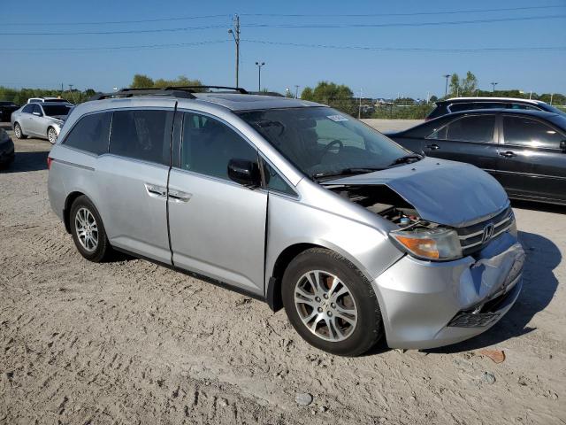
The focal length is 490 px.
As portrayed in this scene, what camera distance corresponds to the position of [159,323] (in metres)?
3.96

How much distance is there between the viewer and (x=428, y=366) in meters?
3.33

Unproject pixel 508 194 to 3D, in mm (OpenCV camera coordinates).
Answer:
(3399, -273, 7395)

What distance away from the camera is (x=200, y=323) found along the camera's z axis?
3943mm

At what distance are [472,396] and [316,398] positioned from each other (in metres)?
0.96

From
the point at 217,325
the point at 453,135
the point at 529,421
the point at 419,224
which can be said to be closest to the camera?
the point at 529,421

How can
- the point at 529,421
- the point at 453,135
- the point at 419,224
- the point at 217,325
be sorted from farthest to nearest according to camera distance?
the point at 453,135 → the point at 217,325 → the point at 419,224 → the point at 529,421

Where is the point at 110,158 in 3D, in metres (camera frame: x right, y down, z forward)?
(-1.68, -0.53, 4.79)

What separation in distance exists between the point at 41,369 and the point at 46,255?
253 centimetres

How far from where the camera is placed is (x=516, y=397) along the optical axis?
9.80 ft

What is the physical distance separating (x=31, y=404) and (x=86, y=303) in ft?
4.73

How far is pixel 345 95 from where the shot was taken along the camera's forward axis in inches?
1889

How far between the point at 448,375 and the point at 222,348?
157cm

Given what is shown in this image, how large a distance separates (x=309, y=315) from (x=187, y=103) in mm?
2109

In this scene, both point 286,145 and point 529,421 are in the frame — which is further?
point 286,145

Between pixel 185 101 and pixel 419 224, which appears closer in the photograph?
pixel 419 224

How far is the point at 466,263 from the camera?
3146mm

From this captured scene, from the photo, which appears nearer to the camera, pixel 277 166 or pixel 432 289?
pixel 432 289

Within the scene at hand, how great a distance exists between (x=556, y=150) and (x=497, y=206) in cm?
420

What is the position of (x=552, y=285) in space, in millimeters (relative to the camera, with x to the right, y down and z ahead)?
(2516, 682, 4594)

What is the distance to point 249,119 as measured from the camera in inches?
154

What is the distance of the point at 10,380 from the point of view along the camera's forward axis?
3.20 metres

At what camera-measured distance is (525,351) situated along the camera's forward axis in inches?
137
